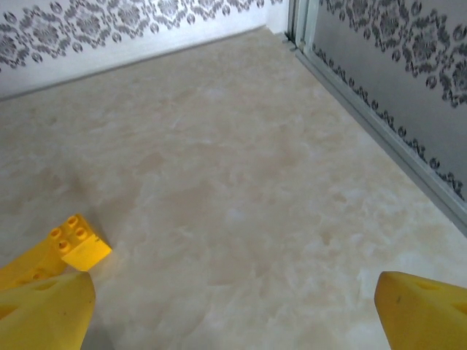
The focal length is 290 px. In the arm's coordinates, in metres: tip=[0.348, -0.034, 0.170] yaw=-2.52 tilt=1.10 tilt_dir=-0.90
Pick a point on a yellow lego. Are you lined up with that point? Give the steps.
Yellow lego: at (77, 244)
Going straight down, the gripper lands at: (255, 348)
Gap right in the picture ≈ -0.145 m
Gap up in the picture ≈ 0.074 m
Picture right, in the arm's axes = (cos(yaw), sin(yaw)) = (cos(-2.52), sin(-2.52)) = (-0.813, -0.582)
Picture up, in the arm's axes = (-sin(yaw), cos(yaw)) = (0.582, -0.813)
Move = gap right × picture right + gap up × picture up = -0.145 × (-0.813, -0.582) + 0.074 × (0.582, -0.813) = (0.161, 0.024) m
Target = tip + move = (0.348, -0.034) + (0.161, 0.024) = (0.509, -0.010) m
Length of the move = √(0.161² + 0.024²) = 0.163 m
Lined up (within 0.02 m)? 0.163 ≥ 0.02, so no
